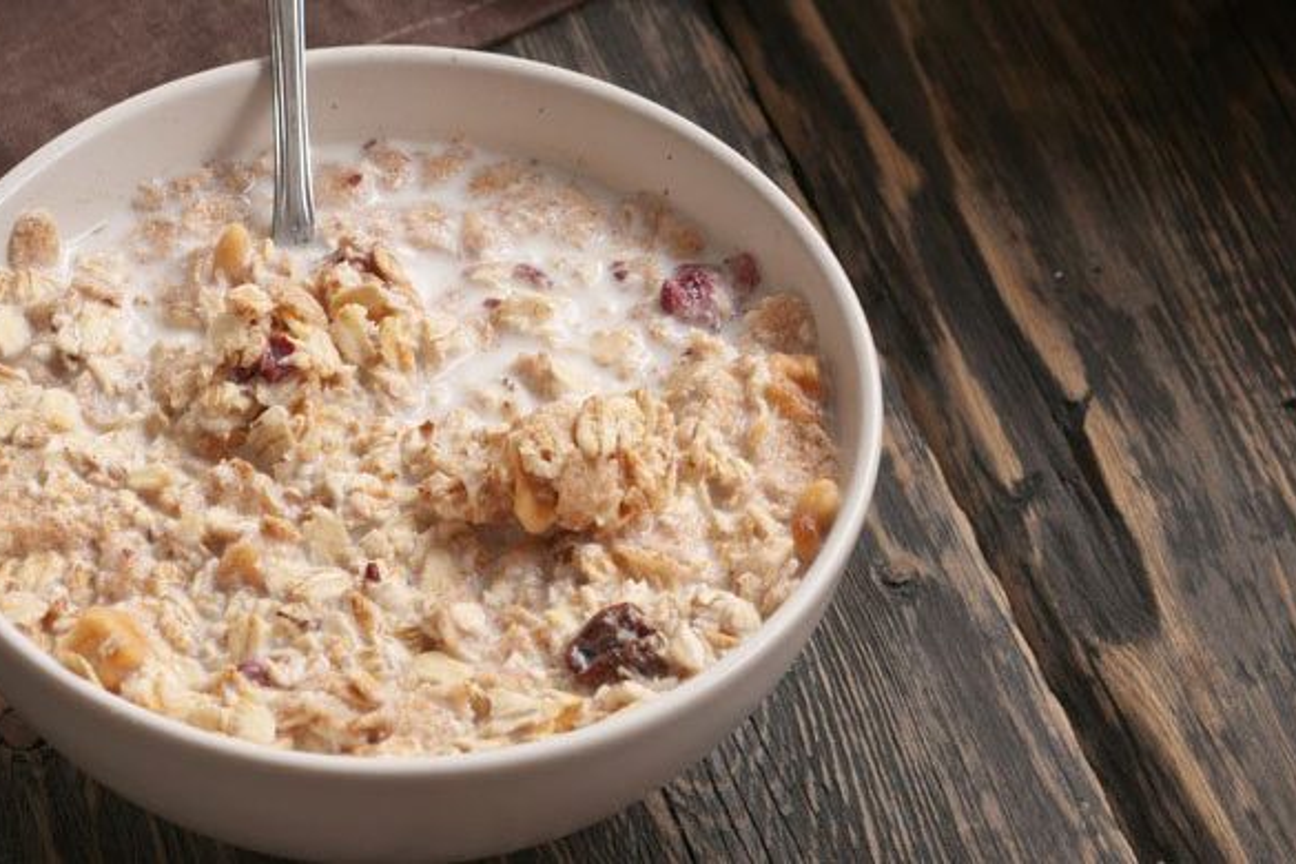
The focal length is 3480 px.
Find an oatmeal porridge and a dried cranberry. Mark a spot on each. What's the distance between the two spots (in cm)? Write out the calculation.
Oatmeal porridge: at (388, 453), depth ~ 54.7 cm
Dried cranberry: at (614, 648), depth ~ 52.1 cm
Gap in the image plane ~ 4.6 cm
Depth gap = 54.7 - 52.1 = 2.6 cm
Total distance = sqrt(gap in the image plane**2 + depth gap**2) = sqrt(4.6**2 + 2.6**2) = 5.3 cm
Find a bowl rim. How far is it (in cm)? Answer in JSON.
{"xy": [397, 763], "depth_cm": 49.9}
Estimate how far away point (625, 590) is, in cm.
53.3
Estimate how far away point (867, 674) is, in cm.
60.4
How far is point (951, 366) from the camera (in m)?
0.661
